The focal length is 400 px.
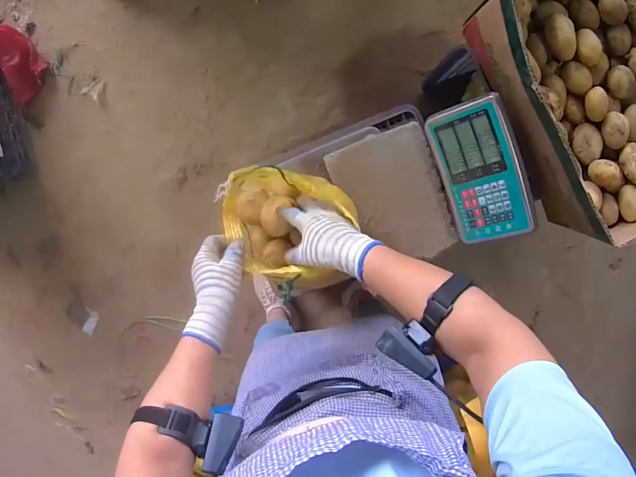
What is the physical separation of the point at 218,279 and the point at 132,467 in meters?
0.247

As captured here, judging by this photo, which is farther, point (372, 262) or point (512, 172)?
point (512, 172)

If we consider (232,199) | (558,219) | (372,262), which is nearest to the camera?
(372,262)

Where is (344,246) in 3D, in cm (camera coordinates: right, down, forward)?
(3.1, 0.9, 47.0)

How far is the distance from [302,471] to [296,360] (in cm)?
40.0

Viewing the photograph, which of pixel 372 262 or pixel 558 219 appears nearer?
pixel 372 262

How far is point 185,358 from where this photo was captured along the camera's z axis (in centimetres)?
40.9

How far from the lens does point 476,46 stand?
62.9 centimetres

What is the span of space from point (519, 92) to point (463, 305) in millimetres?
352

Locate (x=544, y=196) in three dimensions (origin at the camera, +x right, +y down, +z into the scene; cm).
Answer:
(42.7, -7.0, 66.1)

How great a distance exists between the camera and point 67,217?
1239 mm

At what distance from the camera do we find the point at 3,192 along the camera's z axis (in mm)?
1209

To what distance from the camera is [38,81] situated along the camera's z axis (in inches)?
45.77

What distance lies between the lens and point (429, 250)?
0.704m

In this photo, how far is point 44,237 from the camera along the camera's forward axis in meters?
1.259

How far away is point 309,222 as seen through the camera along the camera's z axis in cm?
51.3

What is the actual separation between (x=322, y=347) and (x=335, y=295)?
0.532m

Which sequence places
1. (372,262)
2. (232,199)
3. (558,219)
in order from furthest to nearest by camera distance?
(558,219) → (232,199) → (372,262)

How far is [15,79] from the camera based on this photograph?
1149 mm

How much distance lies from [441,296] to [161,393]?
30.3cm

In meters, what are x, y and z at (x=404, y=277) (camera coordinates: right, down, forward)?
(0.093, 0.041, 0.423)

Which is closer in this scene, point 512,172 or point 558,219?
point 512,172

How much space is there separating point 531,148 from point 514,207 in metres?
0.115
